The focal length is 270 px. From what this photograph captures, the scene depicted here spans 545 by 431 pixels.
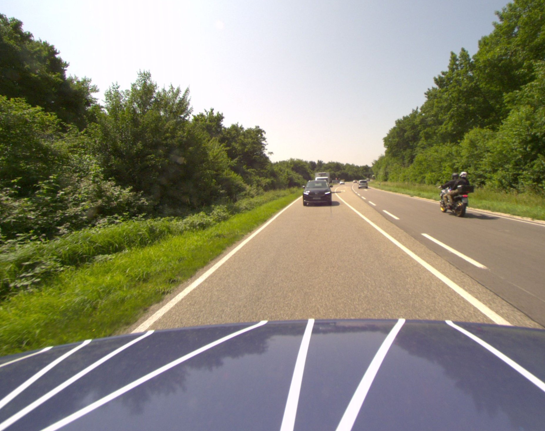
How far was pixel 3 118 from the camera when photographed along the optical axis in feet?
29.4

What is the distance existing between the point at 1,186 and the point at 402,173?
48.8 meters

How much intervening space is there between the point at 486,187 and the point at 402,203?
9.12 meters

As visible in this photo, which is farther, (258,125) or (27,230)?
(258,125)

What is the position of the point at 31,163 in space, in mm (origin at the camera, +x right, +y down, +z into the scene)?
(-7572, -1743, 9690)

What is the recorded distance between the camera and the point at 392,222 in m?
9.82

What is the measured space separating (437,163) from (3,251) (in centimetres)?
3081

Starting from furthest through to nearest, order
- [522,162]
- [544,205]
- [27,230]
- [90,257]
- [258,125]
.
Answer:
1. [258,125]
2. [522,162]
3. [544,205]
4. [27,230]
5. [90,257]

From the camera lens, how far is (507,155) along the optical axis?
15.1 metres

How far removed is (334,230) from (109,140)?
1028 centimetres

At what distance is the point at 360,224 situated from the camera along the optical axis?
9568mm

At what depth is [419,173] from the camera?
32929 mm

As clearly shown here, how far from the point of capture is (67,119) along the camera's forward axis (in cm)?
2132

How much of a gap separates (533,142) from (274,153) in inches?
1562

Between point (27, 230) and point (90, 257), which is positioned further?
point (27, 230)

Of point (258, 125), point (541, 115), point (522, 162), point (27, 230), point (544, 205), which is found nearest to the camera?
point (27, 230)

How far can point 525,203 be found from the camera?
1071 centimetres

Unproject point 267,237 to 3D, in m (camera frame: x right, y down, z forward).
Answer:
(-0.08, 0.64, 8.52)

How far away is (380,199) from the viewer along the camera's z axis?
1997 centimetres

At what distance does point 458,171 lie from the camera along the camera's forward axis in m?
22.1

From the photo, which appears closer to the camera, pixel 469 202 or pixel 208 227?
pixel 469 202

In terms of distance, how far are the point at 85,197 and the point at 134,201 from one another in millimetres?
2027

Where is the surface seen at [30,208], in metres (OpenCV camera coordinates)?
(-6.57, -0.29, 8.55)
